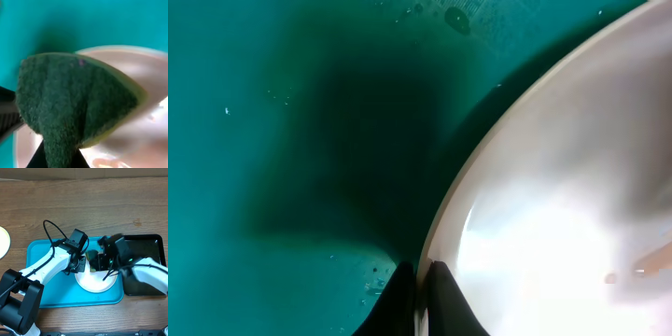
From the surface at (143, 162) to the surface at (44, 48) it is 133 mm.
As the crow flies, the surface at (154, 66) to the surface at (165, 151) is 56 mm.
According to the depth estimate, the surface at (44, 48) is 168 mm from the camera.
